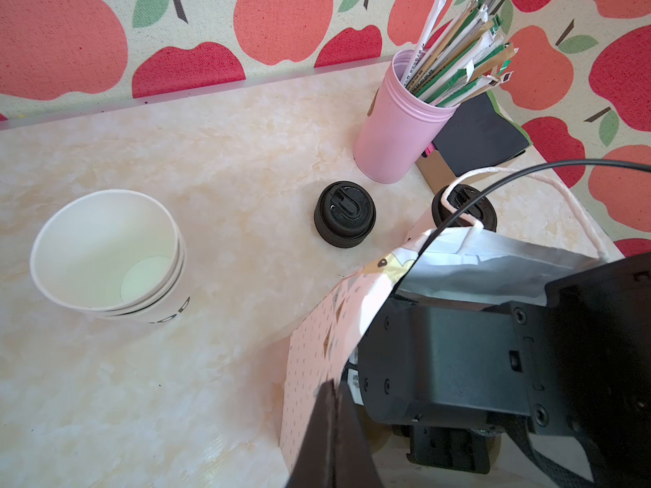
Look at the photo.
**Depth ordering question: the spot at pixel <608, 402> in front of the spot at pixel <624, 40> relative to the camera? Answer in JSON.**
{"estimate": true}

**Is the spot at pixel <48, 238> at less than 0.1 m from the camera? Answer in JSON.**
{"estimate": false}

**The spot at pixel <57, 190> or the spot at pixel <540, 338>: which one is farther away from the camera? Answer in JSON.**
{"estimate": "spot at pixel <57, 190>"}

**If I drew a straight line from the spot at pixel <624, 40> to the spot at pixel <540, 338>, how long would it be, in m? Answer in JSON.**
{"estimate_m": 0.737}

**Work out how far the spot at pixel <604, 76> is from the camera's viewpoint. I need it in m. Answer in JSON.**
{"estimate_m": 0.540}

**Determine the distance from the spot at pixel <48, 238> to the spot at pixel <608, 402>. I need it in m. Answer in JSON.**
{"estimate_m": 0.335}

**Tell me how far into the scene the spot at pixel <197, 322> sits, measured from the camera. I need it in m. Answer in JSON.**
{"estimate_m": 0.330}

